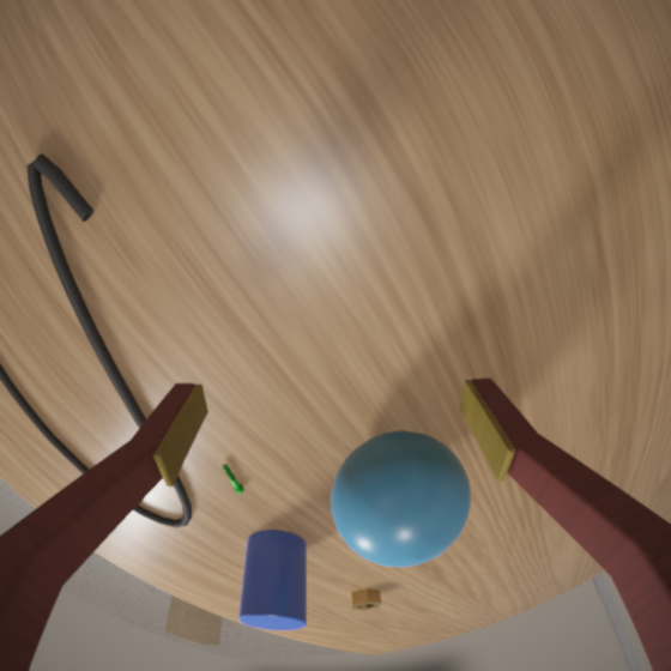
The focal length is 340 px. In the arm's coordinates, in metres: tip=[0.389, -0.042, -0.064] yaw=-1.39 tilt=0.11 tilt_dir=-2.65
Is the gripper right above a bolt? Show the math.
Bolt: at (234, 479)
Going straight down, the gripper lands at: (330, 356)
Gap right in the image ≈ -0.049 m
Gap up in the image ≈ -0.068 m
Image right, in the arm's axes = (cos(yaw), sin(yaw)) = (cos(-1.39), sin(-1.39)) = (0.180, -0.984)
Image up, in the arm's axes = (-sin(yaw), cos(yaw)) = (0.984, 0.180)
Move = gap right × image right + gap up × image up = -0.049 × (0.180, -0.984) + (-0.068) × (0.984, 0.180) = (-0.076, 0.036) m
Target = tip + move = (0.389, -0.042) + (-0.076, 0.036) = (0.313, -0.006) m
Length of the move = √((-0.076)² + 0.036²) = 0.084 m
Lined up (within 0.02 m)? 0.084 ≥ 0.02, so no
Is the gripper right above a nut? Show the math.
Nut: at (366, 598)
Going straight down, the gripper lands at: (330, 356)
Gap right in the image ≈ 0.026 m
Gap up in the image ≈ -0.247 m
Image right, in the arm's axes = (cos(yaw), sin(yaw)) = (cos(-1.39), sin(-1.39)) = (0.180, -0.984)
Image up, in the arm's axes = (-sin(yaw), cos(yaw)) = (0.984, 0.180)
Move = gap right × image right + gap up × image up = 0.026 × (0.180, -0.984) + (-0.247) × (0.984, 0.180) = (-0.238, -0.070) m
Target = tip + move = (0.389, -0.042) + (-0.238, -0.070) = (0.151, -0.112) m
Length of the move = √((-0.238)² + (-0.070)²) = 0.248 m
Lined up (within 0.02 m)? 0.248 ≥ 0.02, so no
